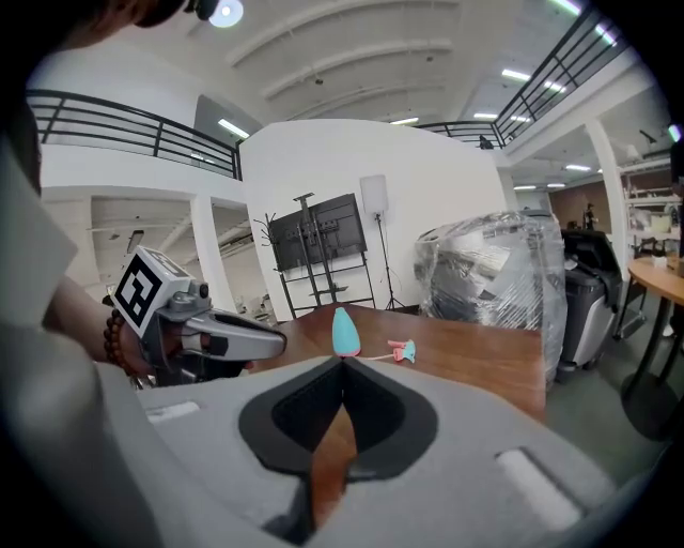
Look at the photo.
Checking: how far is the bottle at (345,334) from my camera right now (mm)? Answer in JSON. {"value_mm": 439}
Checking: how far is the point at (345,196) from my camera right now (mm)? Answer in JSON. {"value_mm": 1693}
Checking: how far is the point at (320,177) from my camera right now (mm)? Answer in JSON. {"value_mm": 1894}
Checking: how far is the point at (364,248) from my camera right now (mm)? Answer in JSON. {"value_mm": 1740}
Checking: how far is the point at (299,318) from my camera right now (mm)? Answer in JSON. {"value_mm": 860}
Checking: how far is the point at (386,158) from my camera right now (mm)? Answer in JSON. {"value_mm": 1711}
